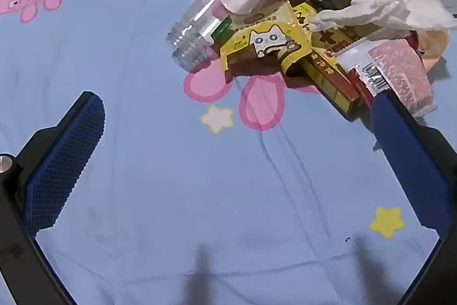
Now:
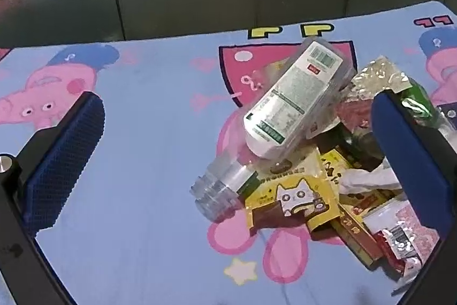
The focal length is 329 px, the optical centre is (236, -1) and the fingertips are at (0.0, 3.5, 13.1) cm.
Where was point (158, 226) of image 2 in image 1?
[135, 80]
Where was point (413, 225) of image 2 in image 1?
[387, 61]
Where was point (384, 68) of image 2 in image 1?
out of view
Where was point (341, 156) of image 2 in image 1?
[311, 8]
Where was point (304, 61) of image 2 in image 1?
out of view
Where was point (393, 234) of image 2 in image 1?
[367, 72]
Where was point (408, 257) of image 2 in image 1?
[383, 91]
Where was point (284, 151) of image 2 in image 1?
out of view
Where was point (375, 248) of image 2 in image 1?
[351, 89]
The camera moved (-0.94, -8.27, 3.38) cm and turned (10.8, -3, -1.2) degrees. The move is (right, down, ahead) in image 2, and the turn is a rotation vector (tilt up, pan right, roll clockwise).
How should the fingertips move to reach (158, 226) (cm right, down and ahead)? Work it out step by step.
Match in image 1: (135, 80)
Lens distortion: too large to triangulate
Estimated depth ≈ 24.9 cm
Right of the camera ≈ -7.3 cm
Down from the camera ≈ 21.3 cm
From the fingertips = (right, down, depth) − fingertips = (-7.3, 21.3, 24.9) − (0.0, 3.5, 13.1) = (-7.3, 17.8, 11.8) cm
Is that point where the fingertips would close? no
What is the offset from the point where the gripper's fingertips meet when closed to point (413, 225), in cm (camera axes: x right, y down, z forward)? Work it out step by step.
Match in image 1: (387, 61)
Lens distortion: too large to triangulate
Estimated depth ≈ 19.2 cm
Right of the camera ≈ 14.6 cm
Down from the camera ≈ 18.6 cm
From the fingertips = (right, down, depth) − fingertips = (14.6, 18.6, 19.2) − (0.0, 3.5, 13.1) = (14.6, 15.1, 6.1) cm
Is that point where the fingertips would close? no
